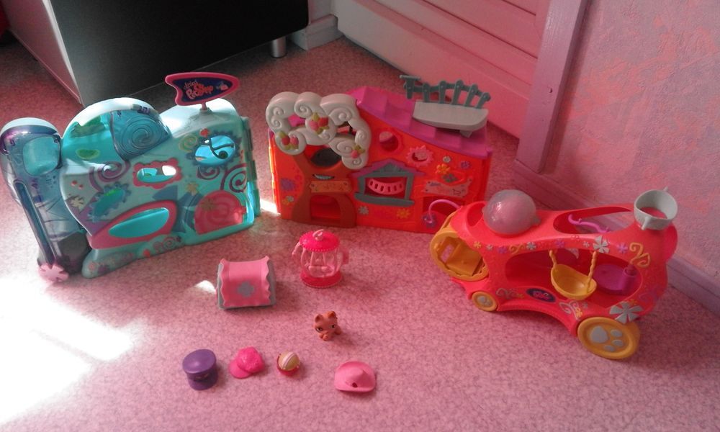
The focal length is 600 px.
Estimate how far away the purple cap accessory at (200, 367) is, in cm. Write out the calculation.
Edge pixels: (200, 348), (200, 390)
Physical span: about 5.1 cm
Span in the image = 390 - 348 = 42 px
Depth = focal length * physical span / span in the image = 600 * 5.1 / 42 = 72.9 cm
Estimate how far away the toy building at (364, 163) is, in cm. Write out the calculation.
Edge pixels: (268, 153), (492, 153)
Physical span: about 33.7 cm
Span in the image = 492 - 268 = 224 px
Depth = focal length * physical span / span in the image = 600 * 33.7 / 224 = 90.3 cm
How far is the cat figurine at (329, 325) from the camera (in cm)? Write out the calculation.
Edge pixels: (322, 313), (330, 339)
Physical span: about 3.6 cm
Span in the image = sqrt((330 - 322)^2 + (339 - 313)^2) = 27 px
Depth = focal length * physical span / span in the image = 600 * 3.6 / 27 = 80.0 cm
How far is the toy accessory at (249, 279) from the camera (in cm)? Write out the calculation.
Edge pixels: (216, 283), (275, 283)
Physical span: about 8.1 cm
Span in the image = 275 - 216 = 59 px
Depth = focal length * physical span / span in the image = 600 * 8.1 / 59 = 82.4 cm
